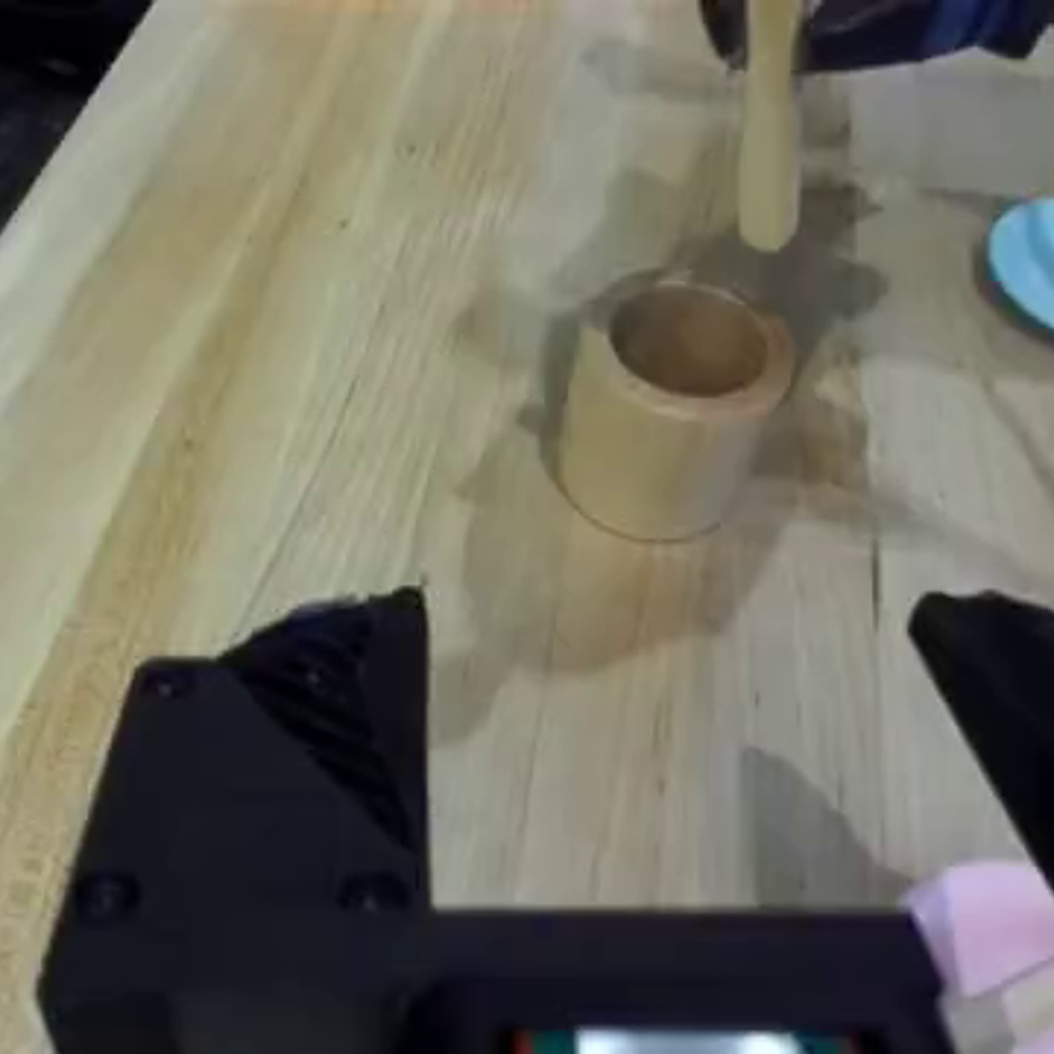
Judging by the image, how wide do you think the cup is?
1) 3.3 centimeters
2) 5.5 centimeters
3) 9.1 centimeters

2

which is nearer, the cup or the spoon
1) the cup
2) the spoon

2

